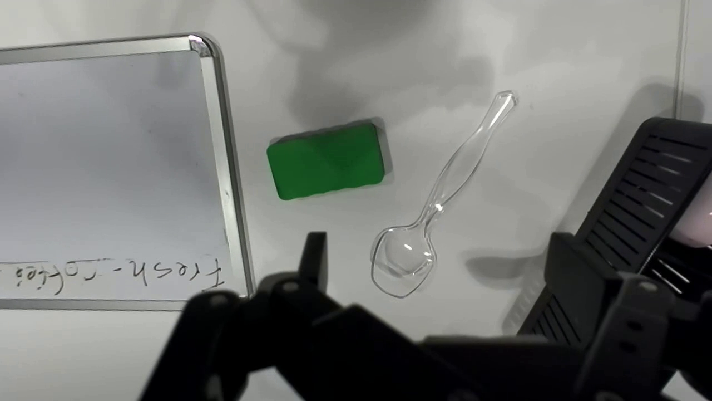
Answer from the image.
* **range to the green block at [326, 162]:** 38 centimetres
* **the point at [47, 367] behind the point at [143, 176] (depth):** 9 centimetres
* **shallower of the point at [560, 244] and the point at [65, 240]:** the point at [560, 244]
